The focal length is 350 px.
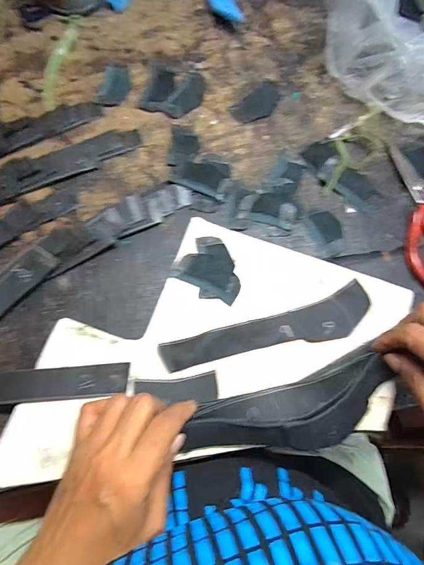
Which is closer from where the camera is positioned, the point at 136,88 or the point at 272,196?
the point at 272,196

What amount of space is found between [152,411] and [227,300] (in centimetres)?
11.9

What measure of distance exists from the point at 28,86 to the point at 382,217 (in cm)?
44.4

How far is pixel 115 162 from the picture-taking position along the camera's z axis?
39.5 centimetres

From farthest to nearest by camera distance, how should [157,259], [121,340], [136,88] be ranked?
[136,88] → [157,259] → [121,340]

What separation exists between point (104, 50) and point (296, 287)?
0.382m

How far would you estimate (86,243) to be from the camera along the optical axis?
0.351 metres

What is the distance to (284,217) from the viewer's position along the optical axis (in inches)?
14.69

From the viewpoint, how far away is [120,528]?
0.209 m

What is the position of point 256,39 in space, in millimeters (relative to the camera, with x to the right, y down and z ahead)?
(57, -313, 451)

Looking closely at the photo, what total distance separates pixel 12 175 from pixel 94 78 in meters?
0.161

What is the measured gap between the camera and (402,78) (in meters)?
0.401

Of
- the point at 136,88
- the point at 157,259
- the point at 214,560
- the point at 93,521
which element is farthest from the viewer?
the point at 136,88

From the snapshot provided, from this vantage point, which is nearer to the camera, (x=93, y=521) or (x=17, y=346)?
(x=93, y=521)

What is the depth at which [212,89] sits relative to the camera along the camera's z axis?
42.5 centimetres

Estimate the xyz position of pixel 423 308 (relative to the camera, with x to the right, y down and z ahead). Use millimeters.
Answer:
(166, 20, 275)

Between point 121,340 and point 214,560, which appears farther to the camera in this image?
point 121,340

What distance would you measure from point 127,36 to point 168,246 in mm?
297

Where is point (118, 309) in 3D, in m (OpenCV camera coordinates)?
(-0.092, 0.027, 0.348)

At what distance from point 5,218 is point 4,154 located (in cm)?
7.7

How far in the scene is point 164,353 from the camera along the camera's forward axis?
30.3 centimetres

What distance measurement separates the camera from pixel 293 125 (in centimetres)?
40.9

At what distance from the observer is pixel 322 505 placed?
200 millimetres
